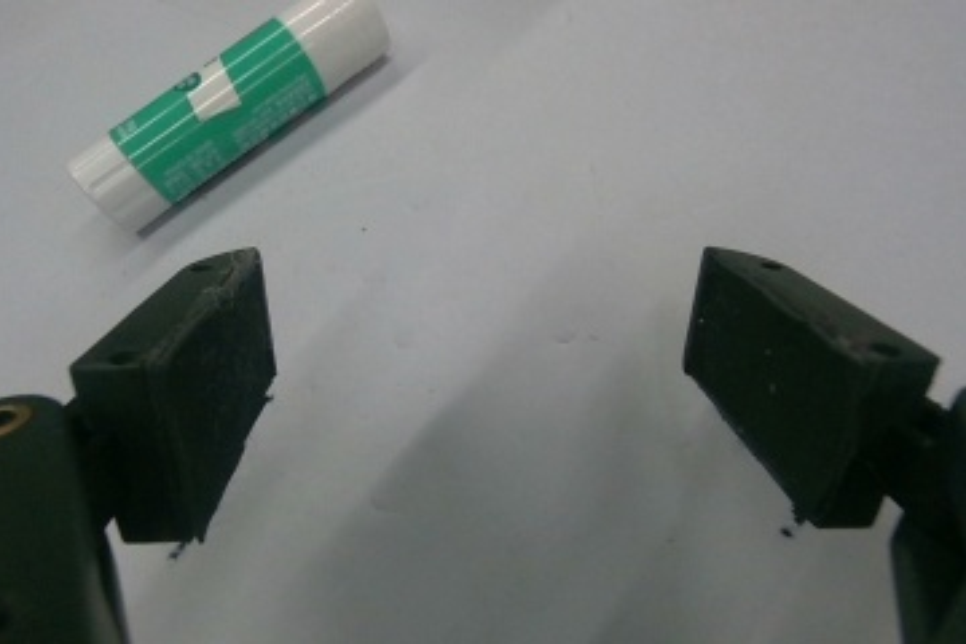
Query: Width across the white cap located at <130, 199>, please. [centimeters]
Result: Roughly 1.4 centimeters.
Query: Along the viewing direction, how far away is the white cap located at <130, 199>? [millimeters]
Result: Roughly 157 millimeters.
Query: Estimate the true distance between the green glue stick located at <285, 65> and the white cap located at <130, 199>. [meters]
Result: Roughly 0.056 meters.
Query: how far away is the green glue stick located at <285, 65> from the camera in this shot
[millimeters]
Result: Roughly 161 millimeters.
